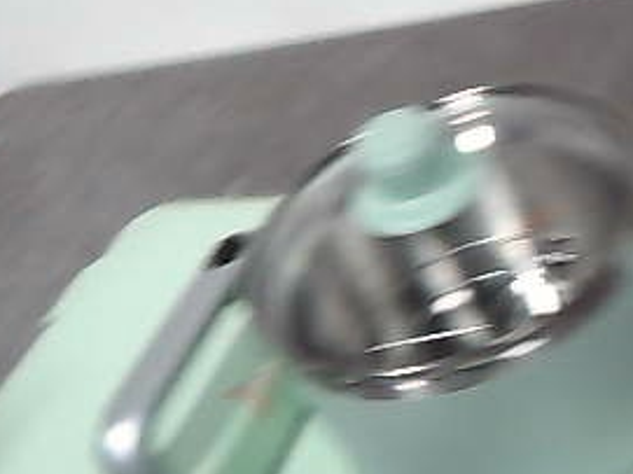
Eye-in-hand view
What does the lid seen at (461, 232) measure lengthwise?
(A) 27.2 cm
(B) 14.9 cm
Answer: (B)
